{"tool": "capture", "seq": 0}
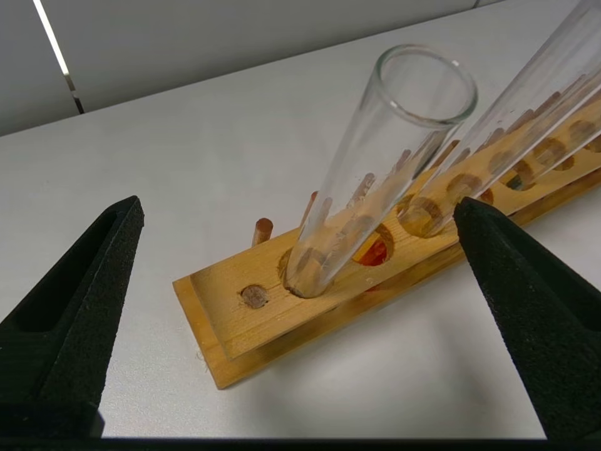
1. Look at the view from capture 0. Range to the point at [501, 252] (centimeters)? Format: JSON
{"result_cm": 10.6}
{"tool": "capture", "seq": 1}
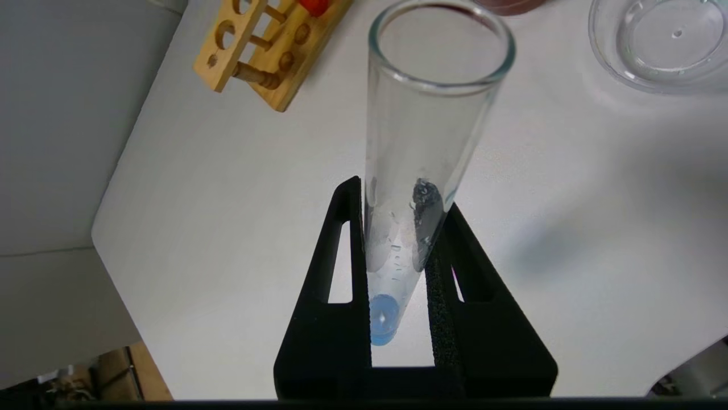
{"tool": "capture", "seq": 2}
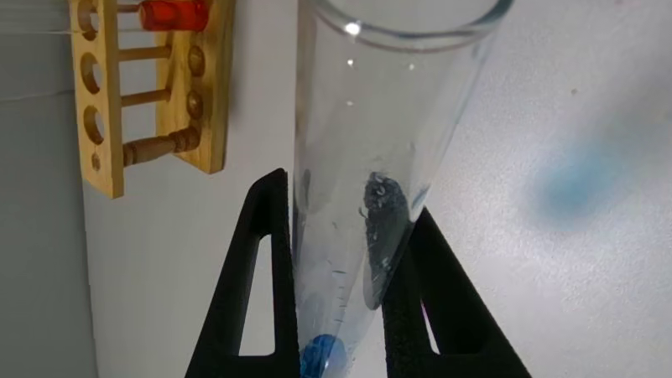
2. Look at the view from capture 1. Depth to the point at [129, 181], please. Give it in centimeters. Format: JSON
{"result_cm": 53.3}
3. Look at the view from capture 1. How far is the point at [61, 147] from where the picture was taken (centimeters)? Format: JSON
{"result_cm": 47.9}
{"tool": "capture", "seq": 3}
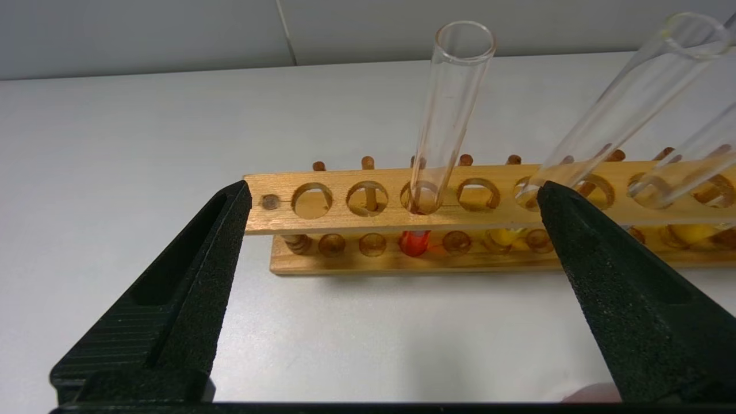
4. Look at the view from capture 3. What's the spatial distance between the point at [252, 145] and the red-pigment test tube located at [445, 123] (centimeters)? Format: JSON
{"result_cm": 24.2}
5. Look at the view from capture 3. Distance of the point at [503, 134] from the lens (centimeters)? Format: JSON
{"result_cm": 32.4}
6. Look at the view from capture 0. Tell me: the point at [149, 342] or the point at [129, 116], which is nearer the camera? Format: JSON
{"result": "point at [149, 342]"}
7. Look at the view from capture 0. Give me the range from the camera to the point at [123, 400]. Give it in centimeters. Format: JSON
{"result_cm": 20.3}
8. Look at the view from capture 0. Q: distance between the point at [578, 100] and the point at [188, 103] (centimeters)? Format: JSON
{"result_cm": 25.8}
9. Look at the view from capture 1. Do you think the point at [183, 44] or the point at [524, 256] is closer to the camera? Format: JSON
{"result": "point at [524, 256]"}
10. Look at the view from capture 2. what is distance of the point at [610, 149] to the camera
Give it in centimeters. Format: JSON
{"result_cm": 21.7}
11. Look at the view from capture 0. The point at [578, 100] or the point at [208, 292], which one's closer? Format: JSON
{"result": "point at [578, 100]"}
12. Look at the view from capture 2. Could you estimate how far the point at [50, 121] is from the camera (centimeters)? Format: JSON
{"result_cm": 50.0}
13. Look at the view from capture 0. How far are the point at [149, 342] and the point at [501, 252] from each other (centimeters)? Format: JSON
{"result_cm": 18.5}
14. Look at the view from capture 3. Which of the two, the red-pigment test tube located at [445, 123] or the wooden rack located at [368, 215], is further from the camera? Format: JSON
{"result": "wooden rack"}
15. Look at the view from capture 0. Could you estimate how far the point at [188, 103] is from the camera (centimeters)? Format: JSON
{"result_cm": 30.8}
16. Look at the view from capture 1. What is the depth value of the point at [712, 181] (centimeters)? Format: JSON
{"result_cm": 20.9}
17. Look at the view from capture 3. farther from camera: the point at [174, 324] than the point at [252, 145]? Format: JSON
{"result": false}
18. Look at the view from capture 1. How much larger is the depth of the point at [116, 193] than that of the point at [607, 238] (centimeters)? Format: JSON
{"result_cm": 31.9}
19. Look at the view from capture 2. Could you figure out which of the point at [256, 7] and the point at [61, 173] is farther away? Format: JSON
{"result": "point at [61, 173]"}
